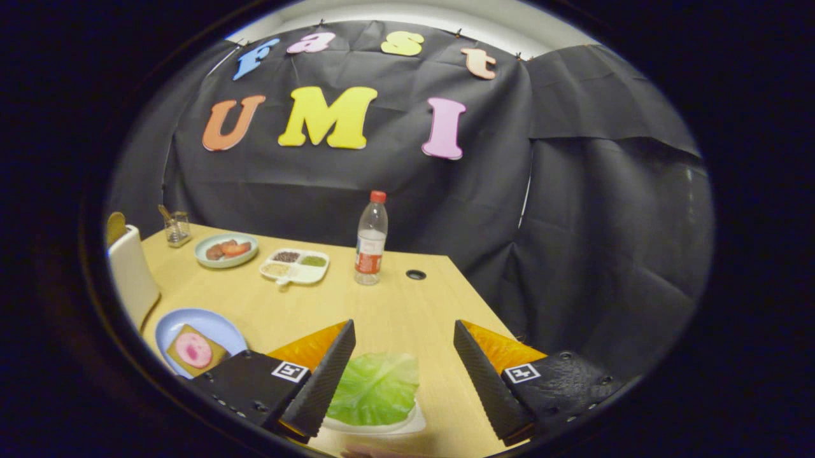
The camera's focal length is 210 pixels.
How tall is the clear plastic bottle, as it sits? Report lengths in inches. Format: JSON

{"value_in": 9.1}

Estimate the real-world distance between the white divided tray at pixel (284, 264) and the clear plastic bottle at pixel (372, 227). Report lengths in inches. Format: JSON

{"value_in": 10.3}

